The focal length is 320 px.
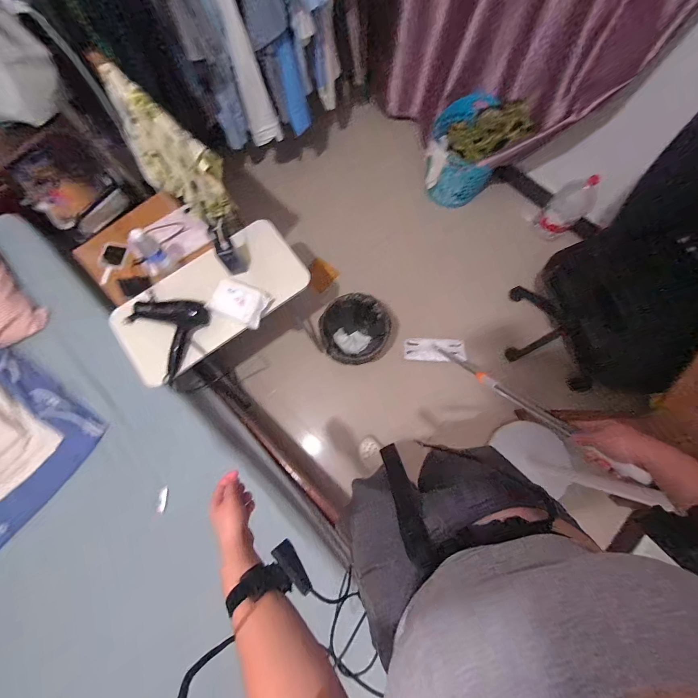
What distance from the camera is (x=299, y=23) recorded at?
3.409ft

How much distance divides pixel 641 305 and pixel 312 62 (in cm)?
143.6

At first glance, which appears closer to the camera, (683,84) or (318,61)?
(683,84)

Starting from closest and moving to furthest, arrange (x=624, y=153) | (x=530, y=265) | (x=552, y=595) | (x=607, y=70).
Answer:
(x=552, y=595)
(x=607, y=70)
(x=624, y=153)
(x=530, y=265)

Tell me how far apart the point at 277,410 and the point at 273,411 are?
19mm

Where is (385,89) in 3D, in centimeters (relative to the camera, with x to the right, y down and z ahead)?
(19.3, -135.4, 165.9)

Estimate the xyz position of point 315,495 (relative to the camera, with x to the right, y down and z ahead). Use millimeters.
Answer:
(-114, 498, 1077)

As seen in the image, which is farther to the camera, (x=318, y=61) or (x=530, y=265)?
(x=530, y=265)

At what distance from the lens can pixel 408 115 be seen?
66.71 inches

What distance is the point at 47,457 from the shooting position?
3.024 feet

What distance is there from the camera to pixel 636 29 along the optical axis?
0.93 m

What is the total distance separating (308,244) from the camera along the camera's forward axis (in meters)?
2.08

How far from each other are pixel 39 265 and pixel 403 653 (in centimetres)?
140.3

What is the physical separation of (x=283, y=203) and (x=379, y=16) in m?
0.98

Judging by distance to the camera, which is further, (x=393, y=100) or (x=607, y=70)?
(x=393, y=100)

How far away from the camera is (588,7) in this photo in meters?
1.00

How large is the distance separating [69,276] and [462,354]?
147.6 cm

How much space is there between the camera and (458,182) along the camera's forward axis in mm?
1540

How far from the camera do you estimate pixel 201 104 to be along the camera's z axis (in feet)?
4.03

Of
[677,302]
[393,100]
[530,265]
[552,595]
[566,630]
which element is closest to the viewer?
[566,630]

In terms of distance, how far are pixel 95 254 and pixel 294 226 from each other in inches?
41.91

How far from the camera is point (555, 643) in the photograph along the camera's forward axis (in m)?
0.19

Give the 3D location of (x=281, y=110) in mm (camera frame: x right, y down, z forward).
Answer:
(-270, -960, 1280)
